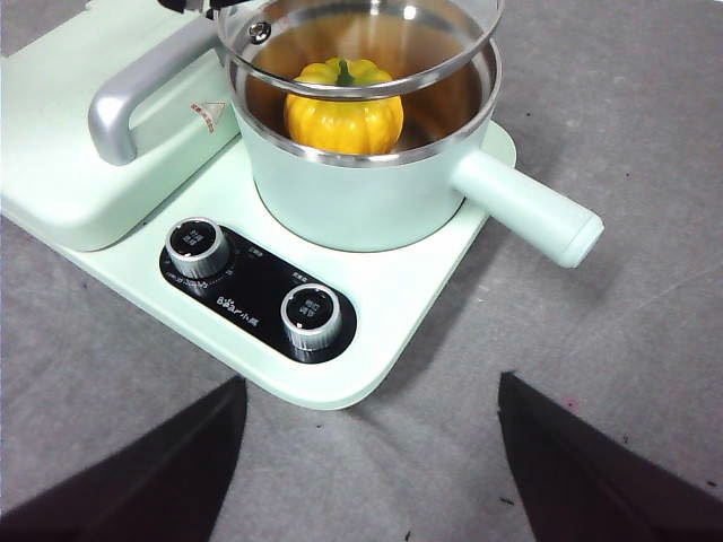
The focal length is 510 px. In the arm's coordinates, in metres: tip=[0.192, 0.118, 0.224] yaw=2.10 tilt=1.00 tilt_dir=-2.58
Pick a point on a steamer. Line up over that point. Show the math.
Steamer: pixel (362, 191)
Spot straight below the gripper: (382, 535)
Offset right in the picture: about -0.009 m
Offset up in the picture: about 0.148 m
Picture right, in the arm's axes = (cos(yaw), sin(yaw)) = (cos(2.10), sin(2.10)) = (-0.505, 0.863)
Picture up, in the arm's axes = (-sin(yaw), cos(yaw)) = (-0.863, -0.505)
Move = offset right * picture right + offset up * picture up = -0.009 * (-0.505, 0.863) + 0.148 * (-0.863, -0.505) = (-0.123, -0.083) m
Goal = tip + move = (0.192, 0.118) + (-0.123, -0.083) = (0.069, 0.035) m
Distance to move = sqrt((-0.123)^2 + (-0.083)^2) = 0.148 m
Lined up before the move (within 0.02 m)? 0.148 >= 0.02, so no
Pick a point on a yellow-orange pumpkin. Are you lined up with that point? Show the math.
Yellow-orange pumpkin: pixel (342, 114)
Spot straight below the gripper: (382, 535)
Offset right in the picture: about -0.023 m
Offset up in the picture: about 0.222 m
Picture right, in the arm's axes = (cos(yaw), sin(yaw)) = (cos(2.10), sin(2.10)) = (-0.505, 0.863)
Picture up, in the arm's axes = (-sin(yaw), cos(yaw)) = (-0.863, -0.505)
Move = offset right * picture right + offset up * picture up = -0.023 * (-0.505, 0.863) + 0.222 * (-0.863, -0.505) = (-0.180, -0.132) m
Goal = tip + move = (0.192, 0.118) + (-0.180, -0.132) = (0.012, -0.014) m
Distance to move = sqrt((-0.180)^2 + (-0.132)^2) = 0.223 m
Lined up (within 0.02 m)? 0.223 >= 0.02, so no
